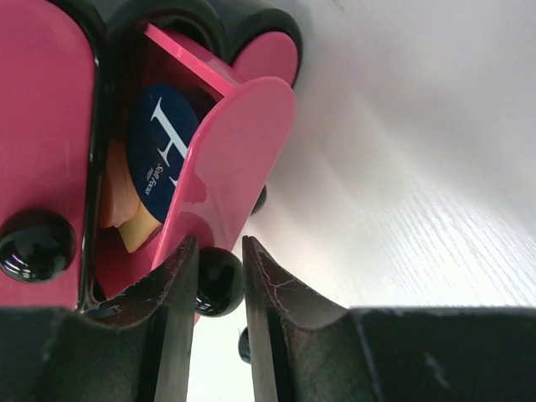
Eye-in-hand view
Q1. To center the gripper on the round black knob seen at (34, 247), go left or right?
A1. left

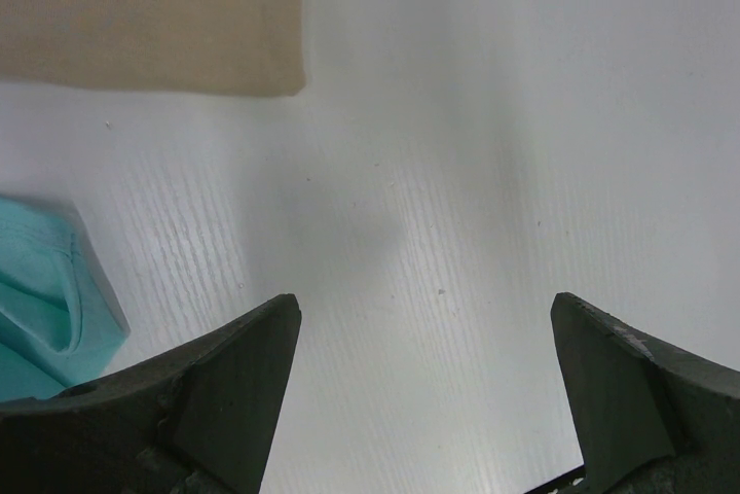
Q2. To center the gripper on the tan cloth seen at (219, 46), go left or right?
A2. left

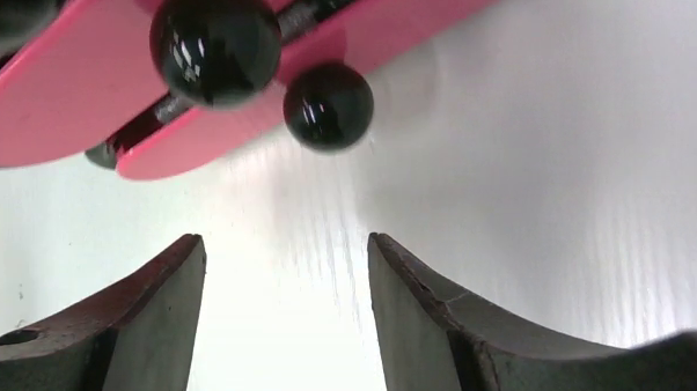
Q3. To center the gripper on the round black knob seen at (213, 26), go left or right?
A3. left

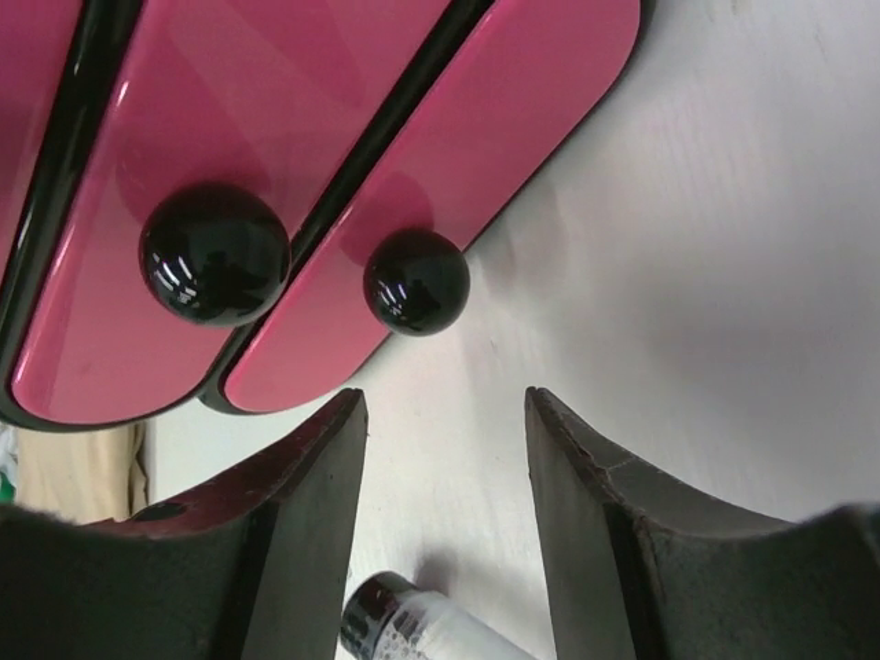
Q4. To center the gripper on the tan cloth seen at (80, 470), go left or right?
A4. left

